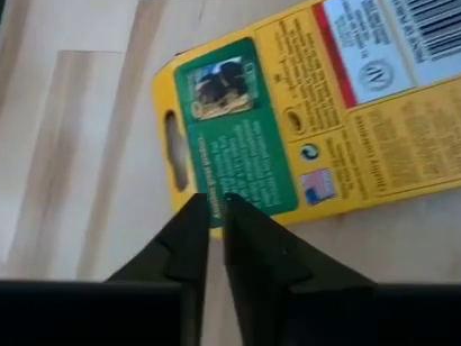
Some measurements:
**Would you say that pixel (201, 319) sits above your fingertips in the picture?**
no

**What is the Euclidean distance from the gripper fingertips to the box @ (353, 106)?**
0.052 metres

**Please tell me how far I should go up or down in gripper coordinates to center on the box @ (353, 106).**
up 0.028 metres

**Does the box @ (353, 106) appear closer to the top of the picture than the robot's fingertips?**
yes

